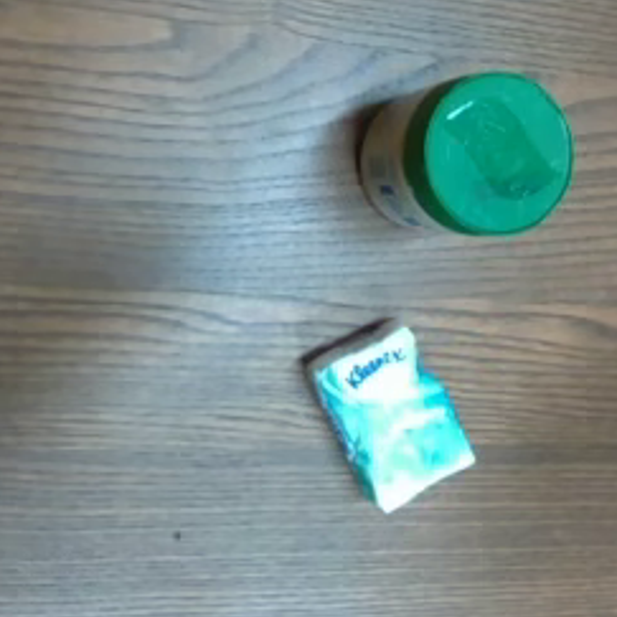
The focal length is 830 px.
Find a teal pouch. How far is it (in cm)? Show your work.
Pixel: (384, 399)
Opposite edges: (356, 339), (426, 485)
Span in the image = √((426 - 356)² + (485 - 339)²) = 162 px
Physical span ≈ 7.5 cm
Depth = focal length · physical span / span in the image = 830 · 7.5 / 162 = 38.4 cm
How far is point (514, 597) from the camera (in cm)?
42.2
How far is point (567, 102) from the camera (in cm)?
43.1
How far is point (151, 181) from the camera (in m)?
0.372
